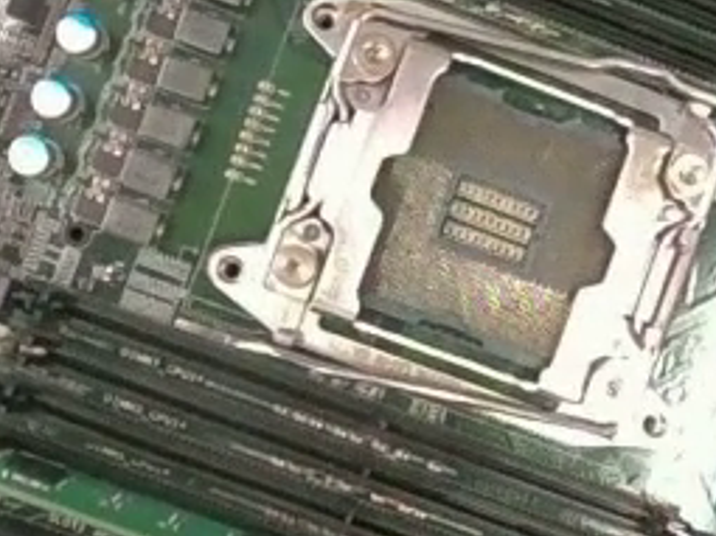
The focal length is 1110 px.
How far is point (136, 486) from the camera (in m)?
0.226
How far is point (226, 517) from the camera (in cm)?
22.5
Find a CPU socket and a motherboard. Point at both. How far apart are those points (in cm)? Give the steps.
CPU socket: pixel (481, 245), depth ≈ 23.1 cm
Motherboard: pixel (349, 189), depth ≈ 22.3 cm
Offset in the image plane ≈ 2.9 cm
Depth offset = 23.1 - 22.3 = 0.8 cm
Distance = sqrt(offset in the image plane^2 + depth offset^2) = sqrt(2.9^2 + 0.8^2) = 3.0 cm
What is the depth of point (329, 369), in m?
0.215
